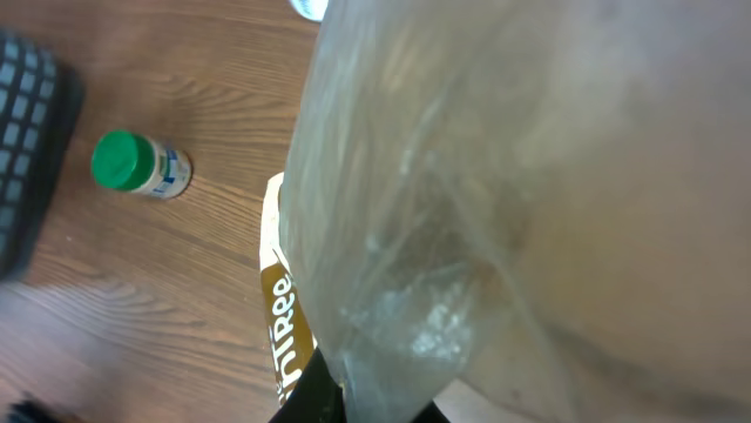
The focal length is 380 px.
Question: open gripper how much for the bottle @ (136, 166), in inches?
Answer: About 2.5 in

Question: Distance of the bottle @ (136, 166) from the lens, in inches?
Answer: About 16.0 in

